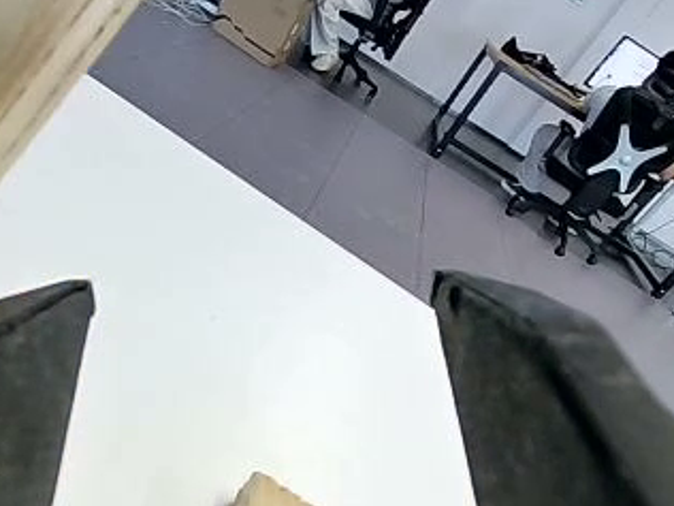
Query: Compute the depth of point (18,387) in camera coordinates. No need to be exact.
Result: I'd estimate 7 centimetres.
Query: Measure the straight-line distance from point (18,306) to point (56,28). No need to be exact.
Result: My estimate is 5 centimetres.
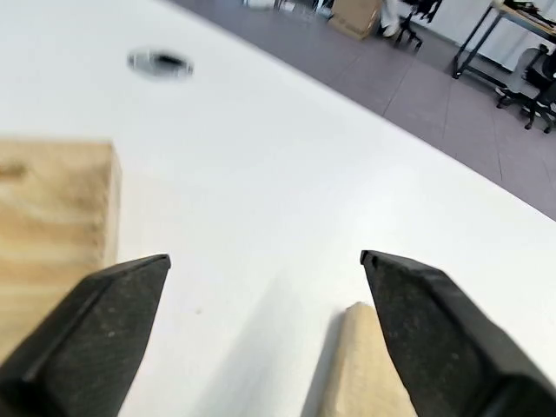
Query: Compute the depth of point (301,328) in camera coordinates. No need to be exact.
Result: I'd estimate 16 centimetres.
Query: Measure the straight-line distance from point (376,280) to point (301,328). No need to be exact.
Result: My estimate is 8 centimetres.
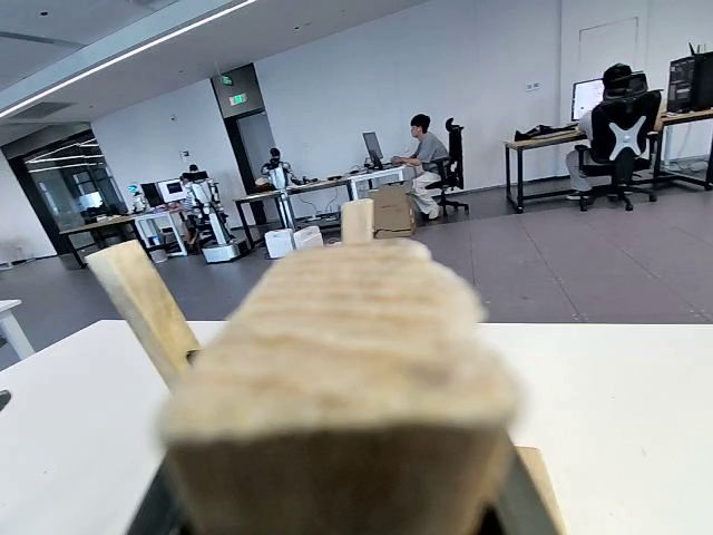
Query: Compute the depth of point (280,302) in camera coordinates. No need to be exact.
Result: I'd estimate 7 centimetres.
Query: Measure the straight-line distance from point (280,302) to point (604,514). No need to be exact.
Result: My estimate is 26 centimetres.
